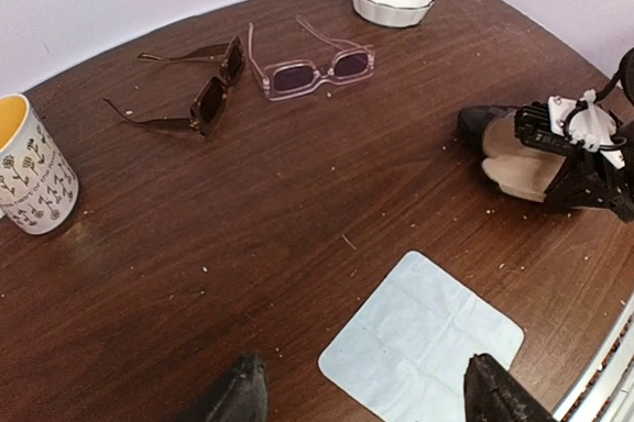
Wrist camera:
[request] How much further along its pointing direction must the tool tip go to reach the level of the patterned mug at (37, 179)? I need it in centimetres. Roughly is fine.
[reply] around 16 centimetres
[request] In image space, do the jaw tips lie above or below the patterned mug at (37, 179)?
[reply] below
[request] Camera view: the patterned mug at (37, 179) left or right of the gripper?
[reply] left
